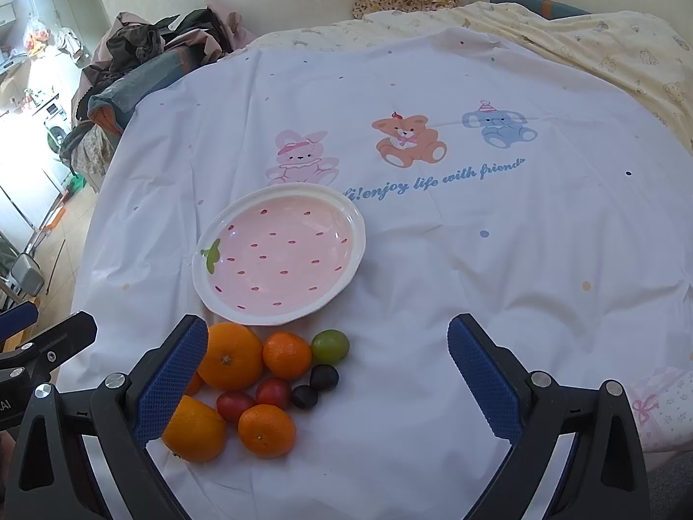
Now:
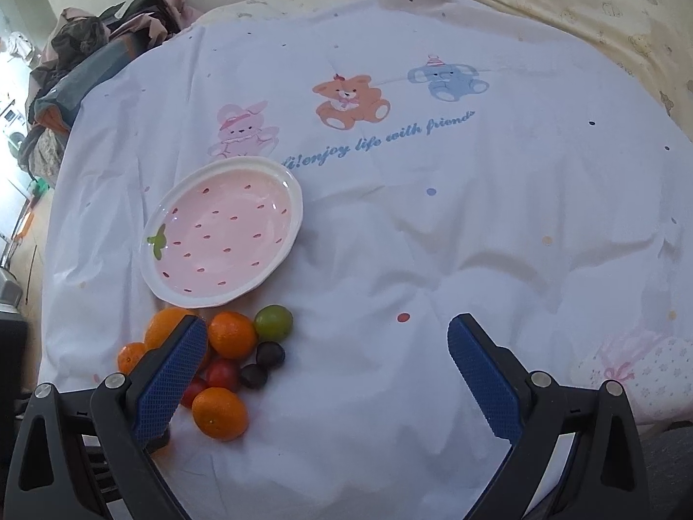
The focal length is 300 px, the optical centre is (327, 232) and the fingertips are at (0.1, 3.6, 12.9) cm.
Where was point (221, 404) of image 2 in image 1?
[272, 422]
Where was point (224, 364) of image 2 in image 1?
[276, 383]
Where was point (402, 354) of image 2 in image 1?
[452, 386]
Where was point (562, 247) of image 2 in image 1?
[599, 292]
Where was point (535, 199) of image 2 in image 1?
[577, 247]
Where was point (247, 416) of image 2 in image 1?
[295, 435]
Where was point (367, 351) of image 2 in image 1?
[419, 382]
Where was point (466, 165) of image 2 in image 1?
[516, 210]
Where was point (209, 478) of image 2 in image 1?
[246, 493]
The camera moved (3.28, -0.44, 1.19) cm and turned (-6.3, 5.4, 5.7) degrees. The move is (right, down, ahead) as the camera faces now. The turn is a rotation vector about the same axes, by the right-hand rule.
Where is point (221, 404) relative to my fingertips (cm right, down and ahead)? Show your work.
Same point in image 1: (272, 422)
Lens distortion: too large to triangulate
Depth ~ 18.4 cm
Right of the camera ~ -7.8 cm
Down from the camera ~ 12.6 cm
From the fingertips = (right, down, depth) - fingertips = (-7.8, 12.6, 18.4) - (0.1, 3.6, 12.9) = (-7.9, 9.0, 5.5) cm
If I closed now, would that point be between the fingertips? no
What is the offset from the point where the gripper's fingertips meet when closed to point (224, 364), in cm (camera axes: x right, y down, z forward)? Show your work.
Same point in image 1: (276, 383)
Lens distortion: too large to triangulate
Depth ~ 22.0 cm
Right of the camera ~ -8.5 cm
Down from the camera ~ 10.9 cm
From the fingertips = (right, down, depth) - fingertips = (-8.5, 10.9, 22.0) - (0.1, 3.6, 12.9) = (-8.6, 7.3, 9.1) cm
If I closed now, would that point be between the fingertips? no
